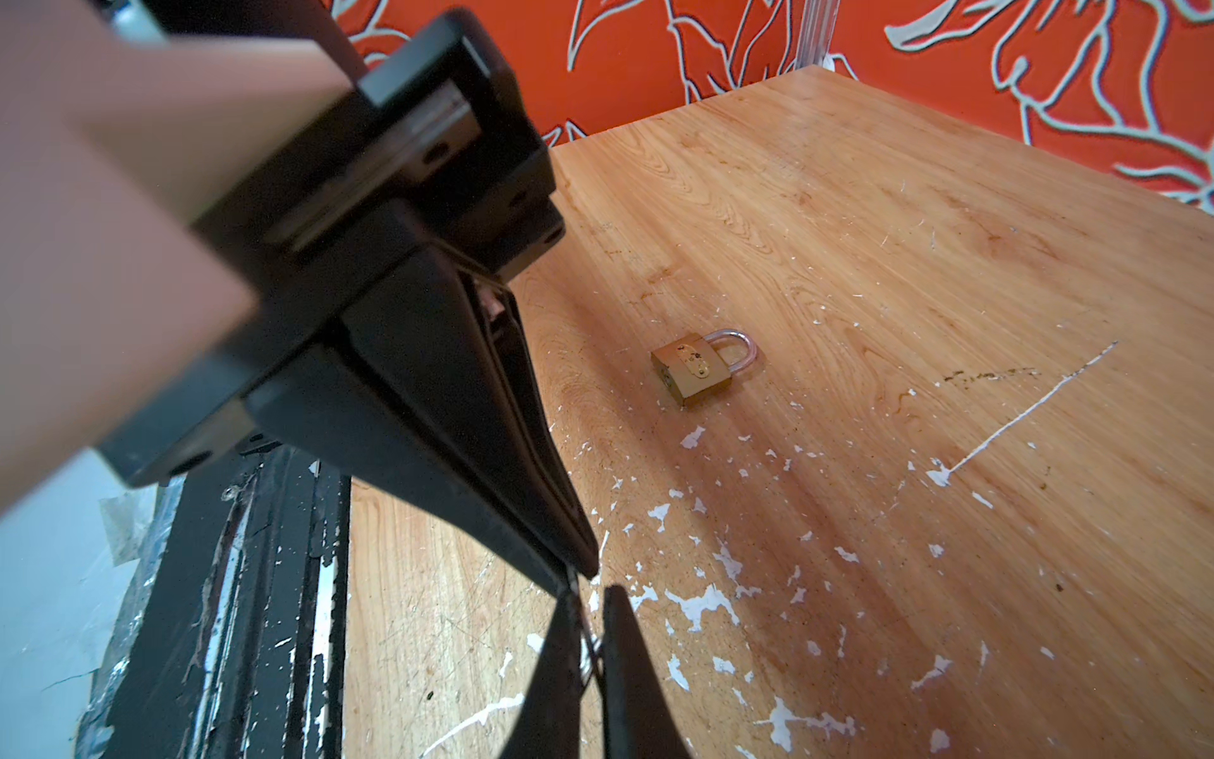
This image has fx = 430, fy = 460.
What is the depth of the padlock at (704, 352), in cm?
31.9
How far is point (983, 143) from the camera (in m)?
0.464
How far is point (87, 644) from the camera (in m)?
0.250
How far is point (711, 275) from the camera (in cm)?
38.8
